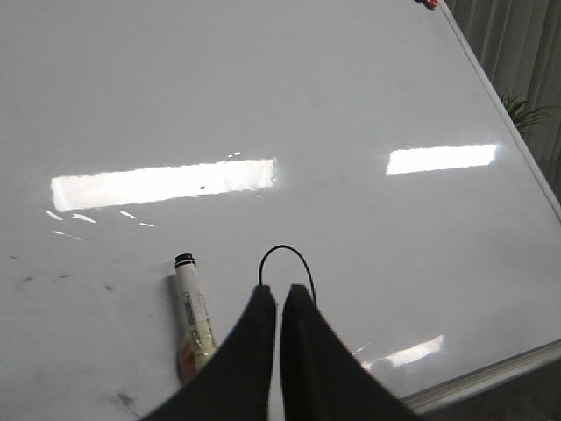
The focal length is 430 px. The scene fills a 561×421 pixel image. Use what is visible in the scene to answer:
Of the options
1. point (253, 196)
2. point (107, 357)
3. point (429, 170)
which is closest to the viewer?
point (107, 357)

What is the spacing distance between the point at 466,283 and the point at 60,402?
1.320ft

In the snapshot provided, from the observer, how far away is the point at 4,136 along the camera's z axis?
32.6 centimetres

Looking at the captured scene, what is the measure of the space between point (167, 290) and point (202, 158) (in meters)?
0.127

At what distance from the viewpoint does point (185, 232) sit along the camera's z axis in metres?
0.358

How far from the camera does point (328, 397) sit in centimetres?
6.7

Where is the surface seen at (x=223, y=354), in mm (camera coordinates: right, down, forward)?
(-10, 29, 78)

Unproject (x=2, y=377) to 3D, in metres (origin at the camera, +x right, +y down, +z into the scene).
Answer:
(-0.169, 0.111, 0.263)

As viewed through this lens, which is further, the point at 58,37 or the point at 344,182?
the point at 344,182

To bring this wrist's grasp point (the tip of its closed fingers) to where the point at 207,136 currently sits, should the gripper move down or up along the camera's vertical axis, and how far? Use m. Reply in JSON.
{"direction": "up", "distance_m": 0.087}

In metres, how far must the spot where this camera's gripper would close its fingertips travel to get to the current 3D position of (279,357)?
0.014

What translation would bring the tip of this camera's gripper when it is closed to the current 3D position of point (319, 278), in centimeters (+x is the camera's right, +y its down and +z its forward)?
(3.6, 4.5, 28.1)

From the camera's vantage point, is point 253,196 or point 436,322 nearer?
point 253,196

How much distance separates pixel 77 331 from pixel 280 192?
0.210 m

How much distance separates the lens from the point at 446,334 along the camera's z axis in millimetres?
435

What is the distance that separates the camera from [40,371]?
0.896 feet

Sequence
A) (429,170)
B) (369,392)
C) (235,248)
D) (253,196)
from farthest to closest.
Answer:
(429,170)
(253,196)
(235,248)
(369,392)

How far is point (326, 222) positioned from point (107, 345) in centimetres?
22.5

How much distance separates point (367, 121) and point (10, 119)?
0.374 meters

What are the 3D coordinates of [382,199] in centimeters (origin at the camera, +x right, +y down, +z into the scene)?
(11.3, 0.7, 48.2)

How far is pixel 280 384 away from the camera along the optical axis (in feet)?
0.352

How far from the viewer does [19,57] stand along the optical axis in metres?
0.362

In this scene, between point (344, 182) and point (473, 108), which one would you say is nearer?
point (344, 182)

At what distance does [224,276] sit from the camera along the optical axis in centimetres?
35.6

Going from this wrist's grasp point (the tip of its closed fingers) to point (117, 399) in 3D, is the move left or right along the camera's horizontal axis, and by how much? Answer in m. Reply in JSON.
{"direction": "left", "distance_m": 0.106}

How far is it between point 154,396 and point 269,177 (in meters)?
0.213

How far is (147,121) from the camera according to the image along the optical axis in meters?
0.390
